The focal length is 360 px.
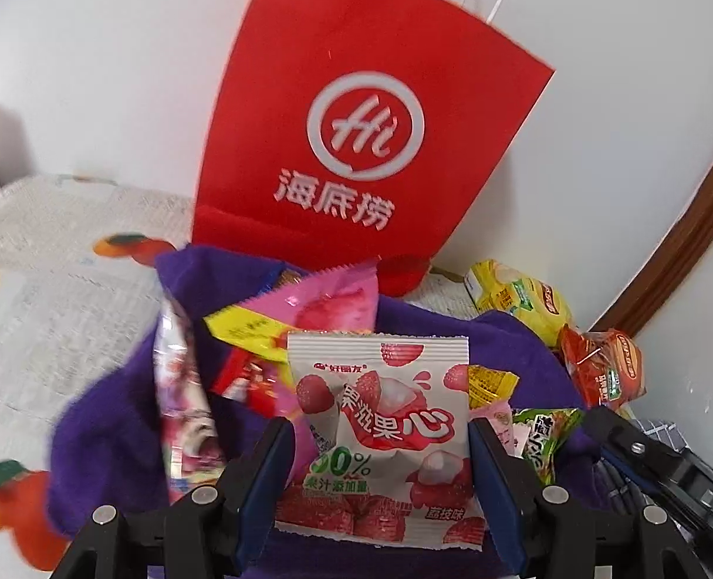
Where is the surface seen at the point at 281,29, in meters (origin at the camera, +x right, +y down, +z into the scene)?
(-0.053, -0.178, 0.194)

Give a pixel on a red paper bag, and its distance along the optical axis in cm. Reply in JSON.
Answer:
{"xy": [361, 124], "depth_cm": 24.4}

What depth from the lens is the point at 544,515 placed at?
0.061 meters

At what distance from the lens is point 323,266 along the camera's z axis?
32.7 cm

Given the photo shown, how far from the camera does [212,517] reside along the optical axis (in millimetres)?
63

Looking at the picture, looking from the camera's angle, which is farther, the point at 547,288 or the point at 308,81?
the point at 547,288

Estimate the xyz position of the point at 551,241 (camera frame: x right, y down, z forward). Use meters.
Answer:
(0.285, -0.078, 0.473)

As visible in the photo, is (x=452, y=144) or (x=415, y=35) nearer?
(x=415, y=35)

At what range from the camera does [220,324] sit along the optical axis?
0.585 feet

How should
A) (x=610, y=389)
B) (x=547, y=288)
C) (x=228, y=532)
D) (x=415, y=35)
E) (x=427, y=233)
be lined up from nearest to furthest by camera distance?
(x=228, y=532)
(x=415, y=35)
(x=427, y=233)
(x=610, y=389)
(x=547, y=288)

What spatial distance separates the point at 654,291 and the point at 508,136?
50.6 cm

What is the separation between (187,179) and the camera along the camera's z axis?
0.373 metres

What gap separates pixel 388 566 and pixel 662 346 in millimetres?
650

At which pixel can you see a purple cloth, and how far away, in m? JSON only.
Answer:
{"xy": [110, 442], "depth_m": 0.119}

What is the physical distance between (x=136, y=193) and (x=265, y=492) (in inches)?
15.46

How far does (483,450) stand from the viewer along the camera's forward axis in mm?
91

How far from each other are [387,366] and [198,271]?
0.583 ft

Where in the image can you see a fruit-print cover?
(3, 335)

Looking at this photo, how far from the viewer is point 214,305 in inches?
9.69

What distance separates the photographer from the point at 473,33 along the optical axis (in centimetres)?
20.0
